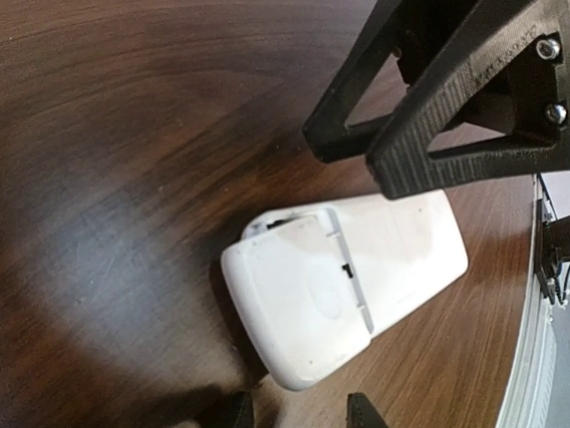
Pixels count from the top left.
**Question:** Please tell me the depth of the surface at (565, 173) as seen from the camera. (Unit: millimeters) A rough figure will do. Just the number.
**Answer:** 484

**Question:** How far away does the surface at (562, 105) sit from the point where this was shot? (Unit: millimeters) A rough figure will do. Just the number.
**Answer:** 73

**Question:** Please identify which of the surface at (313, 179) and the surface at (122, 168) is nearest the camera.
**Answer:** surface at (122, 168)

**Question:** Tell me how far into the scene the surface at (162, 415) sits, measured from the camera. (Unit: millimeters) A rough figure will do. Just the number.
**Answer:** 80

